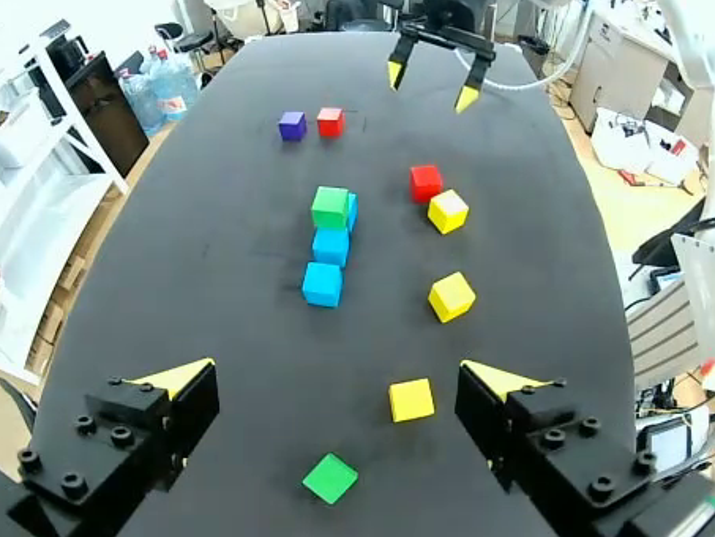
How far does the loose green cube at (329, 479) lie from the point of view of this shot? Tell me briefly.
I'd say 21.9 centimetres.
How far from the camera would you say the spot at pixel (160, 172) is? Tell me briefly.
Estimated at 43.6 centimetres.
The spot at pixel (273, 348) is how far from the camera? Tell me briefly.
Roughly 30.3 centimetres from the viewpoint.
